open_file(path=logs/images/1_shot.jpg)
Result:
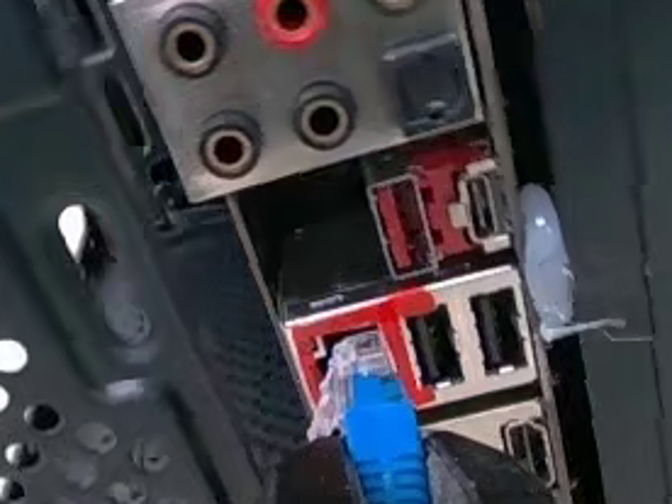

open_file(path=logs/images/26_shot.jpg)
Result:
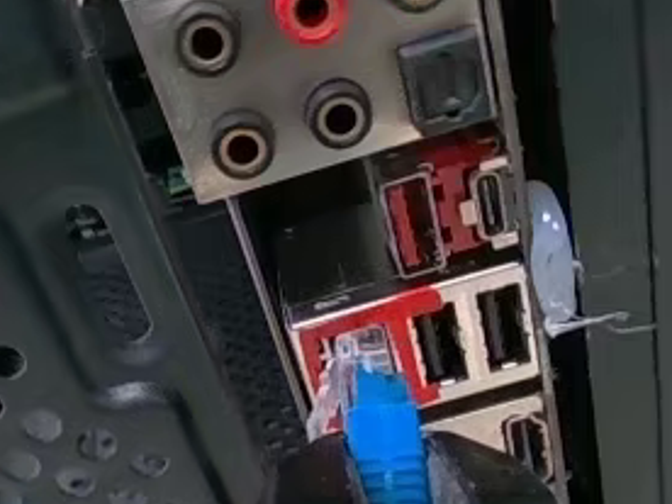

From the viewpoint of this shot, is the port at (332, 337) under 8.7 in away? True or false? true
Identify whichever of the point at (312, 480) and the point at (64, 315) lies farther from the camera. point at (64, 315)
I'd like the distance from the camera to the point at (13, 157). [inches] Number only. 3.9
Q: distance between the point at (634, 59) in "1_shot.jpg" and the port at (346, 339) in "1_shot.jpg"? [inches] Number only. 1.8
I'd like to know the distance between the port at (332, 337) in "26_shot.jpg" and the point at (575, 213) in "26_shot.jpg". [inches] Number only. 1.3
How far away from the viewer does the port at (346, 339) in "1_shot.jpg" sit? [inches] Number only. 4.8
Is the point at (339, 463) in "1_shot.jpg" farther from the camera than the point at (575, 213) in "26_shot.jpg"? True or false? false
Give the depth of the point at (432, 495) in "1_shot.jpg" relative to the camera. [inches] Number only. 3.5
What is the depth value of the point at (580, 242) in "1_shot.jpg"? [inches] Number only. 4.5
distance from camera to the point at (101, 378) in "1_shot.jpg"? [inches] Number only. 4.7
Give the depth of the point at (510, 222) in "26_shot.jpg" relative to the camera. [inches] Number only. 4.6
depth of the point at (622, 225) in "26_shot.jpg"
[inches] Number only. 4.5
